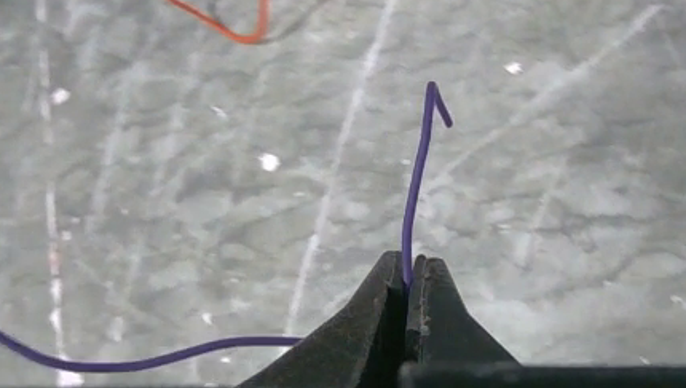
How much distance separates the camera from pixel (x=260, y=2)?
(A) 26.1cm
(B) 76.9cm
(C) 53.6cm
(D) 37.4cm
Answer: A
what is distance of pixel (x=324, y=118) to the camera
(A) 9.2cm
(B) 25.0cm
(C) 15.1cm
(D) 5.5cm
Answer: B
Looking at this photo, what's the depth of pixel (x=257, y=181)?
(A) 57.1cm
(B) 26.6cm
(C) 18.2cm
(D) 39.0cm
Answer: B
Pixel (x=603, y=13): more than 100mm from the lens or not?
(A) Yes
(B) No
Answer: A
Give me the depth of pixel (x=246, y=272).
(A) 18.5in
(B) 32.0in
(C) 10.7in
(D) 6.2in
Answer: C
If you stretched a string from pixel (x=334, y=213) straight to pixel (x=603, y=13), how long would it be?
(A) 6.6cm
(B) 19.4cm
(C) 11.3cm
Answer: C
